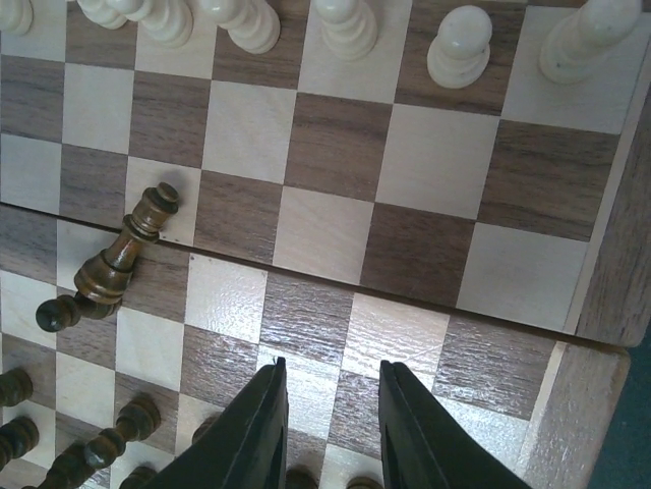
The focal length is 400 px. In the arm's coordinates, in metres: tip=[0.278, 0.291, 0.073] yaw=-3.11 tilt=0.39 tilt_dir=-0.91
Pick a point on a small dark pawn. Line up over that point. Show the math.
Small dark pawn: pixel (18, 435)
Spot straight below the gripper: (359, 330)
Offset right in the picture ≈ -0.152 m
Offset up in the picture ≈ -0.060 m
Picture right, in the arm's axes = (cos(yaw), sin(yaw)) = (cos(-3.11), sin(-3.11)) = (-1.000, -0.032)
Picture up, in the arm's axes = (-sin(yaw), cos(yaw)) = (0.032, -1.000)
Move = offset right × picture right + offset up × picture up = -0.152 × (-1.000, -0.032) + (-0.060) × (0.032, -1.000) = (0.150, 0.065) m
New position = tip + move = (0.278, 0.291) + (0.150, 0.065) = (0.428, 0.356) m
Distance to move = √(0.150² + 0.065²) = 0.163 m
Lined up already (within 0.02 m)? 0.163 ≥ 0.02, so no
